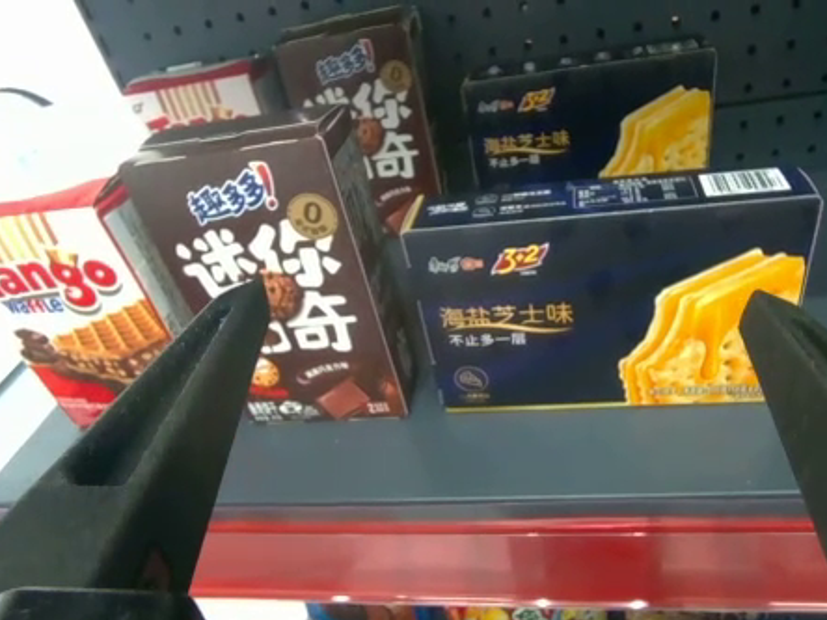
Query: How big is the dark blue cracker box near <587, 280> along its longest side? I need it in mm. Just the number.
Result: 156
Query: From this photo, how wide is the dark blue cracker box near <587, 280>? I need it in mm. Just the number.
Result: 104
